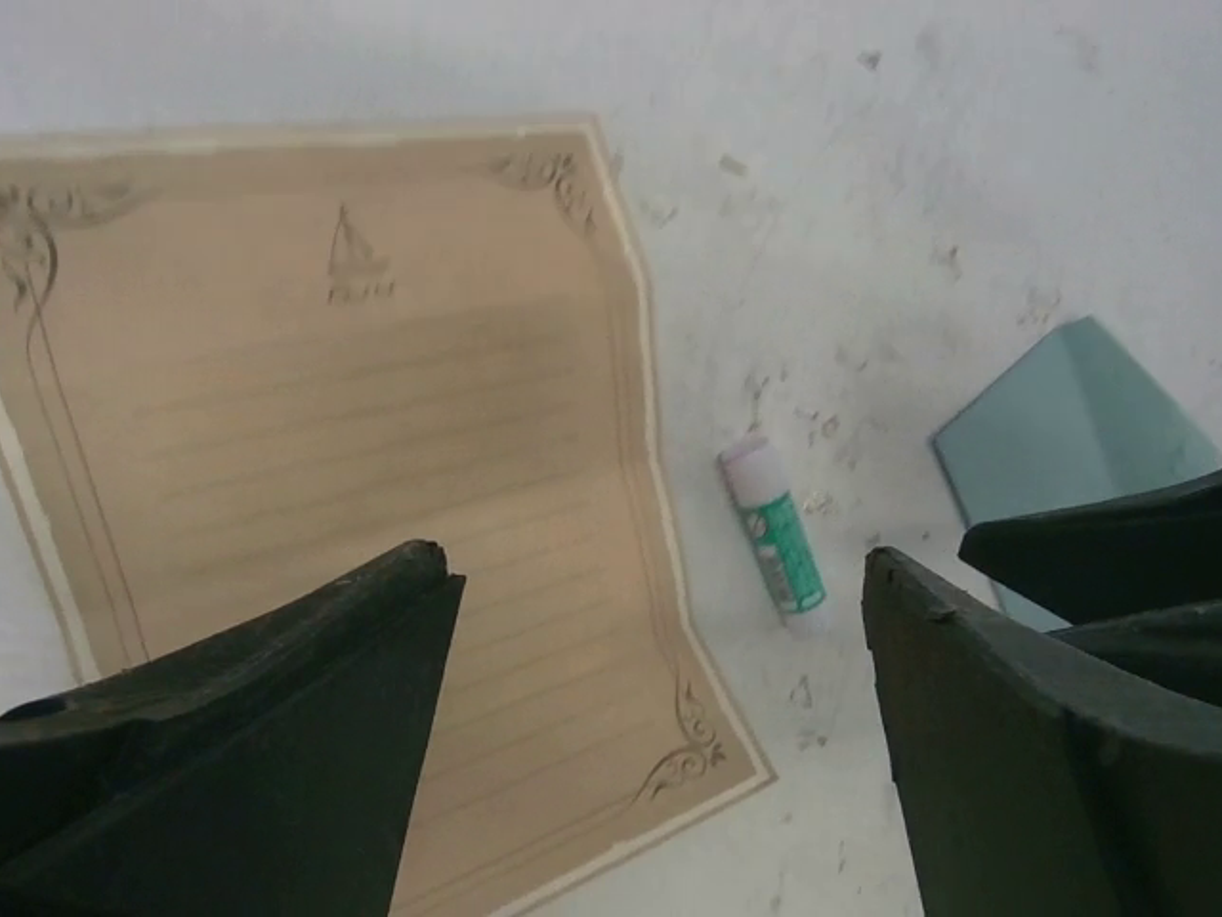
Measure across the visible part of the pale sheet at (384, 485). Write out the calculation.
Actual size ~ 18.7 cm
Endpoints: (43, 572), (654, 418)
Size in the image = sqrt((654 - 43)**2 + (572 - 418)**2) = 630 px
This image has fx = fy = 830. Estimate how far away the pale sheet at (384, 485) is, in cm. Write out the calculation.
Distance from the camera = focal length * actual size / size in the image = 830 * 18.7 / 630 = 24.6 cm
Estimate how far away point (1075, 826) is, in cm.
6.7
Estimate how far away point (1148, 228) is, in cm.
46.7
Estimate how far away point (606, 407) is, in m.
0.30
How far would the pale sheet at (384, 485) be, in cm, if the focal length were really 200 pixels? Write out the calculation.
Distance from the camera = focal length * actual size / size in the image = 200 * 18.7 / 630 = 5.9 cm
